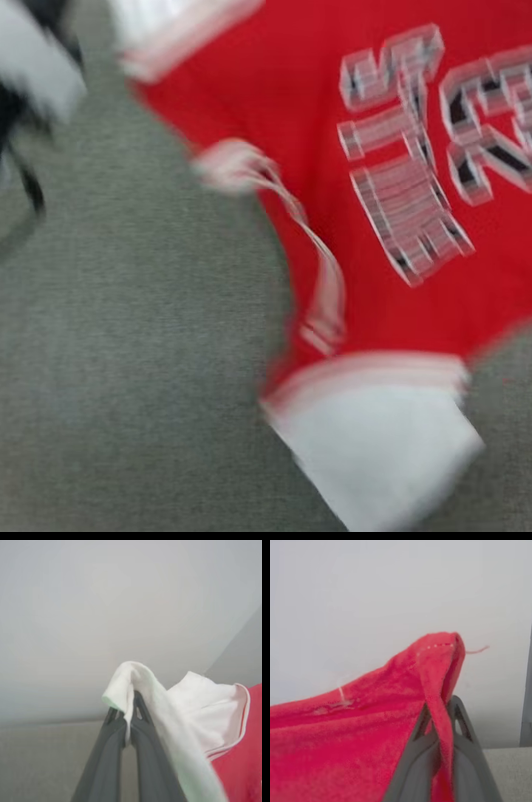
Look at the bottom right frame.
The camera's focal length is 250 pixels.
Q: is the spot at x=369, y=565 further away than 20 cm from cam
A: Yes.
Q: How far is the spot at x=330, y=674 from me, looking through this camera, in cm?
A: 47.4 cm.
Q: What is the depth value of the spot at x=289, y=666, in cm?
A: 47.9 cm.
Q: Distance from camera to the spot at x=305, y=615: does it exceed 60 cm?
A: No.
Q: Range to the spot at x=325, y=680, in cm?
A: 48.7 cm.
Q: From the spot at x=369, y=565, how far is the spot at x=289, y=666, in cm?
A: 25.2 cm.
Q: Depth estimate for the spot at x=479, y=626, please. I need it in cm.
A: 35.1 cm.
Q: depth from camera for the spot at x=298, y=679
I need it in cm.
A: 49.7 cm.
